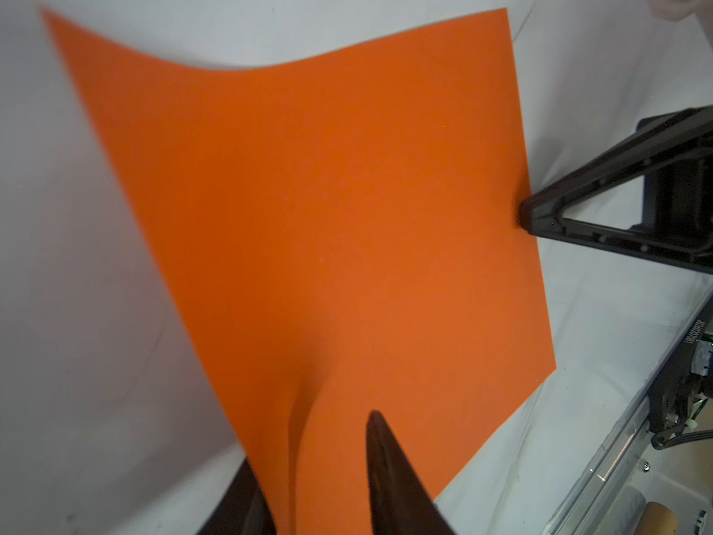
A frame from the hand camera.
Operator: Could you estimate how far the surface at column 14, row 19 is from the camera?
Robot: 56 mm
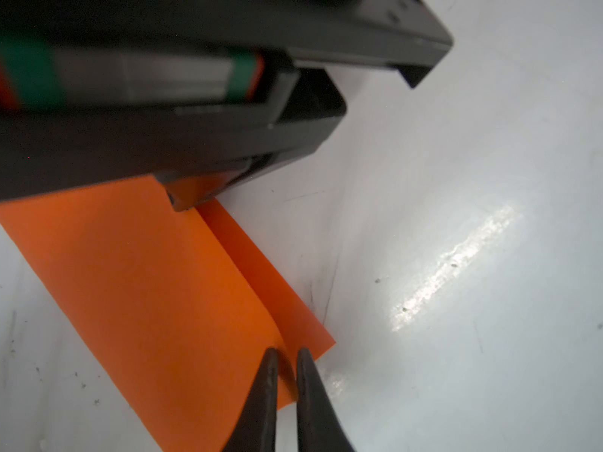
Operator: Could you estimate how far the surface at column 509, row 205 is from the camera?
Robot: 106 mm
